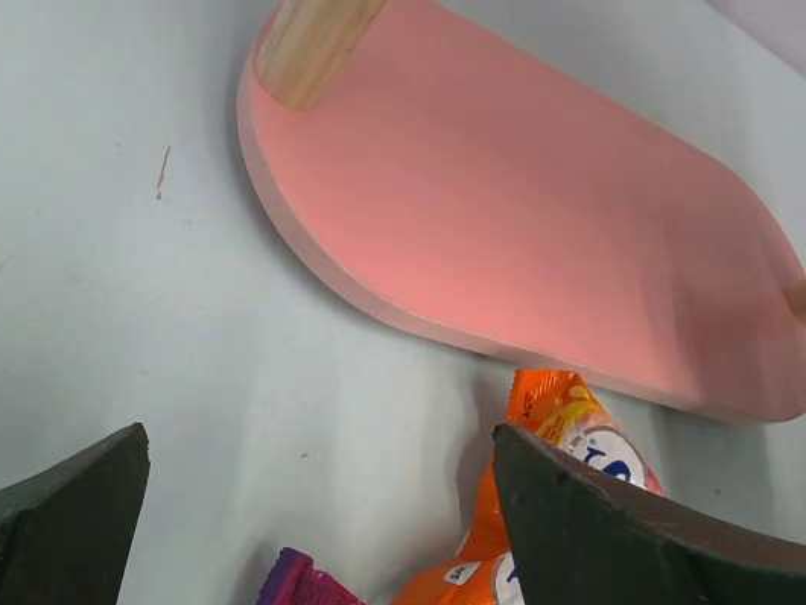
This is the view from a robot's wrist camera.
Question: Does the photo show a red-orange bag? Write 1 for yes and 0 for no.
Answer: 1

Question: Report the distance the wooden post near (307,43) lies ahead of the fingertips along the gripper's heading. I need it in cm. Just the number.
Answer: 13.9

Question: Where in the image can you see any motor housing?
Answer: Not in frame.

